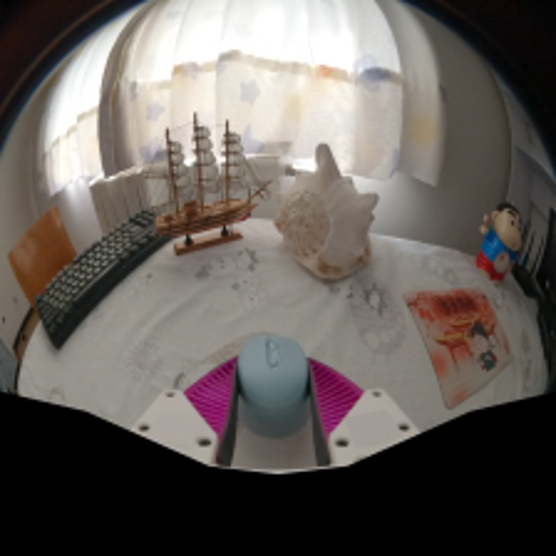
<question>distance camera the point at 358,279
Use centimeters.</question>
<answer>The depth is 33.4 centimeters.</answer>
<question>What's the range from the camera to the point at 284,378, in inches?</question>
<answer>4.7 inches.</answer>
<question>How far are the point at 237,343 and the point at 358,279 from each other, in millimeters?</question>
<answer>Roughly 214 millimeters in a straight line.</answer>
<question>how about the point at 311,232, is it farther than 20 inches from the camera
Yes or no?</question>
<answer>no</answer>
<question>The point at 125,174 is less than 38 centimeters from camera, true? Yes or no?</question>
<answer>no</answer>
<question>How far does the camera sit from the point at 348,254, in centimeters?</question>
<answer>I'd estimate 31.3 centimeters.</answer>
